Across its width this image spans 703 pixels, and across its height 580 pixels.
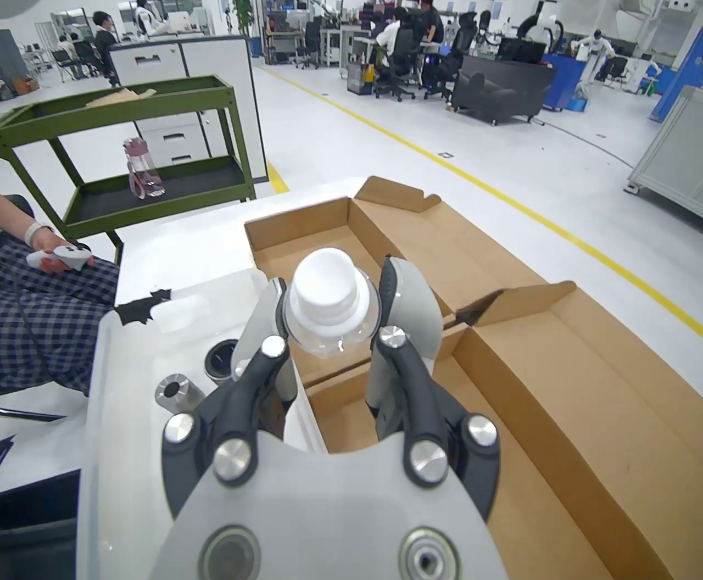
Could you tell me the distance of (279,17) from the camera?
4.539m

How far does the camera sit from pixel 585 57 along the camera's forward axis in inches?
132.50

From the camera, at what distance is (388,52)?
10.698 feet

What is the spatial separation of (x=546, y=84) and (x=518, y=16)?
846 mm

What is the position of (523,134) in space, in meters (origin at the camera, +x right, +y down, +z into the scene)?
(2.144, -1.707, 2.915)

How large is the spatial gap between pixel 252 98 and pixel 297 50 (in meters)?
4.514

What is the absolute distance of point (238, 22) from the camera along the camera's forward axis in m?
4.544

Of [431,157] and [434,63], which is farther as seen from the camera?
[434,63]

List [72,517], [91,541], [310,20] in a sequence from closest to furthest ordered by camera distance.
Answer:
[91,541] < [72,517] < [310,20]

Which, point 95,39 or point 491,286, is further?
point 95,39

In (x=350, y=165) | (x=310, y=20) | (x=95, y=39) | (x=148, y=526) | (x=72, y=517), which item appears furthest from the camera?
(x=310, y=20)

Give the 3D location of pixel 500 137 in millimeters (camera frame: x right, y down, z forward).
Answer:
(1772, -1584, 2789)

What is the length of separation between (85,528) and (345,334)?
263 mm

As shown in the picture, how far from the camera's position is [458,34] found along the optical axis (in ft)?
10.605

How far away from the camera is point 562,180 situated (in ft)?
6.935

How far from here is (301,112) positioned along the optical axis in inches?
122.16

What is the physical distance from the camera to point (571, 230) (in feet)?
5.280

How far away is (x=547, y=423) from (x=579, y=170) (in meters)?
3.117

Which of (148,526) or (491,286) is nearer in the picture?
(148,526)

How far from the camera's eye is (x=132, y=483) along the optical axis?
0.887ft

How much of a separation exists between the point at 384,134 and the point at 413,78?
1.956m

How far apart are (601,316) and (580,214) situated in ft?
6.443

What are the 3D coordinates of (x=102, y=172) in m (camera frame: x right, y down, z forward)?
(-1.931, -0.876, 2.025)
